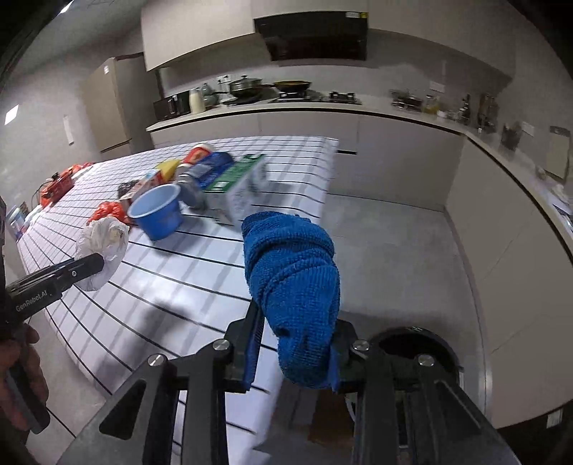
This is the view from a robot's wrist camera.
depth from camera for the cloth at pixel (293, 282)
Approximately 0.089 metres
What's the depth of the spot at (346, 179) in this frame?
Approximately 1.729 metres
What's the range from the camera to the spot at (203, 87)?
Approximately 1.726 metres
